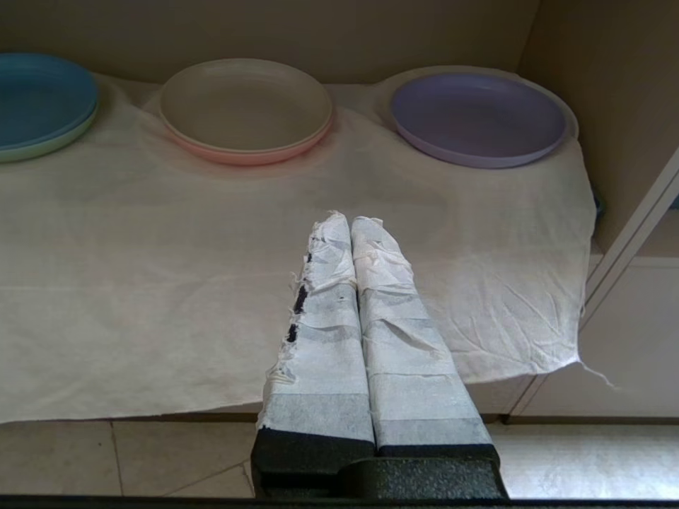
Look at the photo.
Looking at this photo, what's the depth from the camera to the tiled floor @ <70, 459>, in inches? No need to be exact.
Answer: Estimated at 28 in.
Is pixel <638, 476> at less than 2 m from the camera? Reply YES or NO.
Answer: YES
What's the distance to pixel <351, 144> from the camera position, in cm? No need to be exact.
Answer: 54 cm from the camera.
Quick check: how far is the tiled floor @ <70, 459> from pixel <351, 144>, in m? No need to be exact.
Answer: They're about 0.67 m apart.
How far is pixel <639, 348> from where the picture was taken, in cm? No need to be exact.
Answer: Its depth is about 65 cm.
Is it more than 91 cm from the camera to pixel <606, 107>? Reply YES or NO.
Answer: NO
